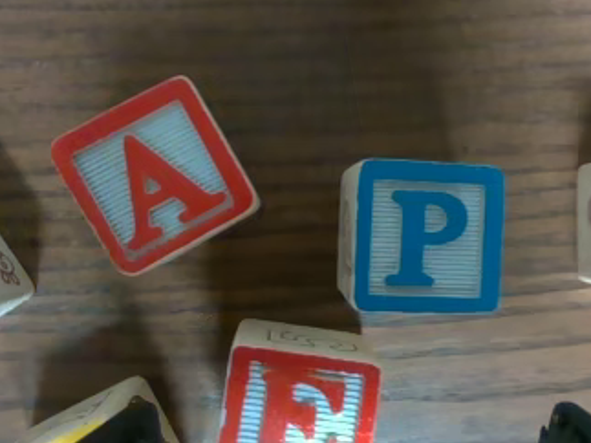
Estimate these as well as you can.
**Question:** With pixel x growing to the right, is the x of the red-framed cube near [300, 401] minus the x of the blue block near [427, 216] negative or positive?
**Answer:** Negative

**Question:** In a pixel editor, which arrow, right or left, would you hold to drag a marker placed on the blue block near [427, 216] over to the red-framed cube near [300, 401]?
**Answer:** Left

